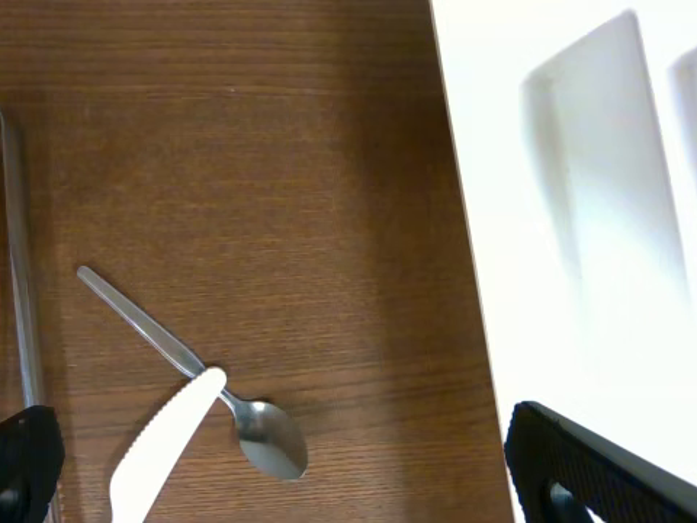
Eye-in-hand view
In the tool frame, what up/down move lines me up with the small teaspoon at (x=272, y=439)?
10.0 centimetres down
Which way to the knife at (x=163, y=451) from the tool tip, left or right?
left
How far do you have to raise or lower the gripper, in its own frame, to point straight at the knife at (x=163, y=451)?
10.3 centimetres down
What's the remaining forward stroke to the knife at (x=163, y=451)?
8.7 centimetres
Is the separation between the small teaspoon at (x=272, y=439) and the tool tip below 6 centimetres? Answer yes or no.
no
